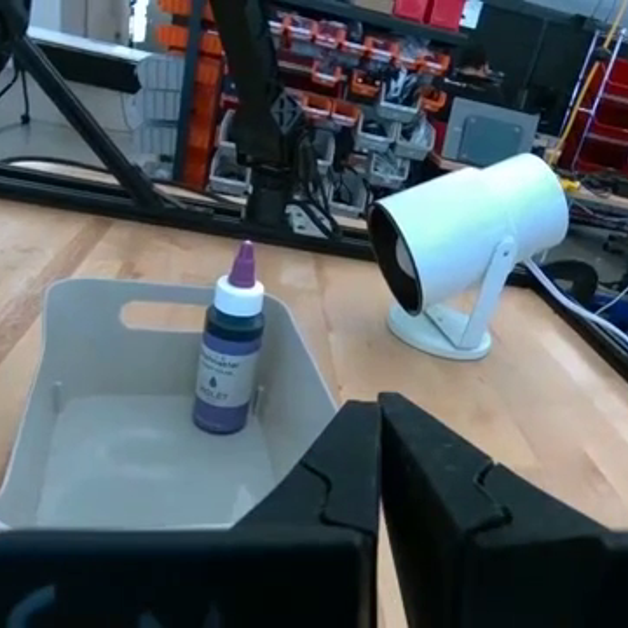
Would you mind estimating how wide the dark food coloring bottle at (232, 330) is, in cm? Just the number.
3.2
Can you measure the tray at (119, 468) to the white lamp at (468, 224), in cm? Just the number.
31.7
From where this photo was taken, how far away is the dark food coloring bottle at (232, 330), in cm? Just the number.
31.7
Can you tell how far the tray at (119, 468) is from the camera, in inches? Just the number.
12.1
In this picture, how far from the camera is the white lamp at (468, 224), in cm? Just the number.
45.9
